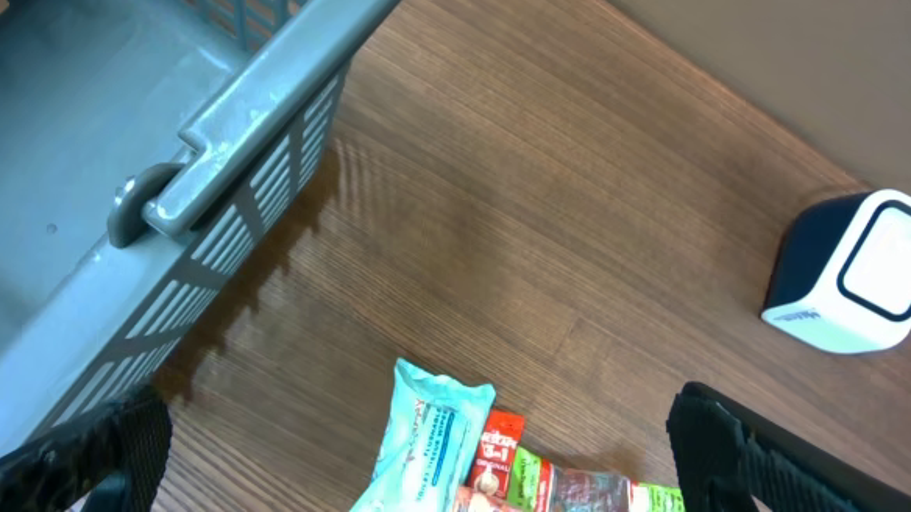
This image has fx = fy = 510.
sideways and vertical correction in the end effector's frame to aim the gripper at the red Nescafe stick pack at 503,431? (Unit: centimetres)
Right: 6.1 cm, down: 23.1 cm
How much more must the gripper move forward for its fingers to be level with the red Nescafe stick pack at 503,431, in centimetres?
About 20.6 cm
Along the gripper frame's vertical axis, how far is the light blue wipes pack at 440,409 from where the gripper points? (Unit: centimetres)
Down: 20.7 cm
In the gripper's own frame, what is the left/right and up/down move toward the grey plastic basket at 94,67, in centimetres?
Left: 23.8 cm, up: 1.9 cm
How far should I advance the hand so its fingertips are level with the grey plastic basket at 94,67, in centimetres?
About 30.9 cm
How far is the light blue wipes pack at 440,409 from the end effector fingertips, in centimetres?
About 29.1 cm
